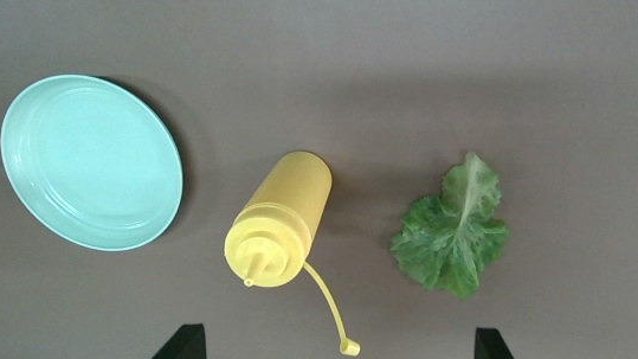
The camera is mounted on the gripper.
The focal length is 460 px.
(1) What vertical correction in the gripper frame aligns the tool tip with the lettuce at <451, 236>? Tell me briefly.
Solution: The gripper should go 1.9 inches down.
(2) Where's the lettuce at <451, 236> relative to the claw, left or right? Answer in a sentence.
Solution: In this image, the lettuce at <451, 236> sits on the gripper's right.
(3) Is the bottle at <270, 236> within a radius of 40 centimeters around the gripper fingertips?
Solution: Yes.
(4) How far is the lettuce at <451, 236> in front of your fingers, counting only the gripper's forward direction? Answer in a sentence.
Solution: In the gripper's forward direction, the gap from the tips to the lettuce at <451, 236> measures 12.9 inches.
